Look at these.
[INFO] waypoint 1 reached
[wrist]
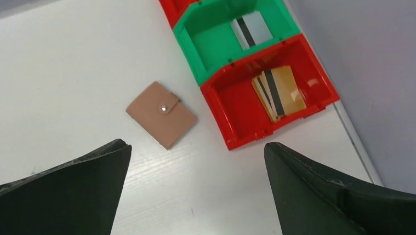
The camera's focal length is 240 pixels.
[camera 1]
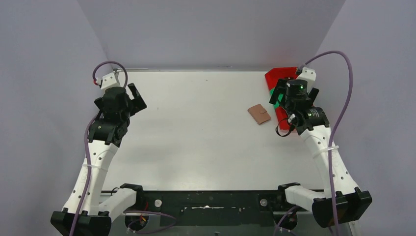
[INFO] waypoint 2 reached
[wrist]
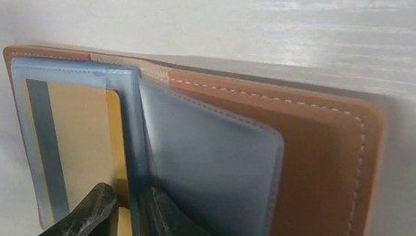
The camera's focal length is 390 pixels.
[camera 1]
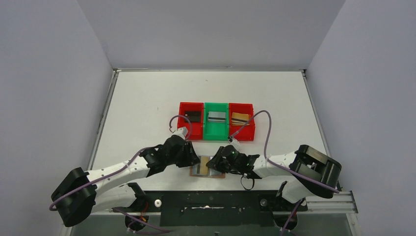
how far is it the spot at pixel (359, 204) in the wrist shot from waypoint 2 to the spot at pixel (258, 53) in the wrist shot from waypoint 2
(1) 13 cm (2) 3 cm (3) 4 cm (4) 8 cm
(3)

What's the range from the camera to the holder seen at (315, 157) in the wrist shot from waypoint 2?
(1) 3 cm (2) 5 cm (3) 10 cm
(3)

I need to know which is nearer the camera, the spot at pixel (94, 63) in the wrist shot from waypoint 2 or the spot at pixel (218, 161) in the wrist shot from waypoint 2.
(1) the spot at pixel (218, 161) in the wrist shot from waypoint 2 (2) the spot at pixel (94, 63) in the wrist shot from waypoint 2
(1)

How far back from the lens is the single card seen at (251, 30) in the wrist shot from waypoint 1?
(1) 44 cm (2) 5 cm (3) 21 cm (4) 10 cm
(1)

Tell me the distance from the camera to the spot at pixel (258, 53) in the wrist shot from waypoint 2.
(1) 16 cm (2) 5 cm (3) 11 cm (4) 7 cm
(3)

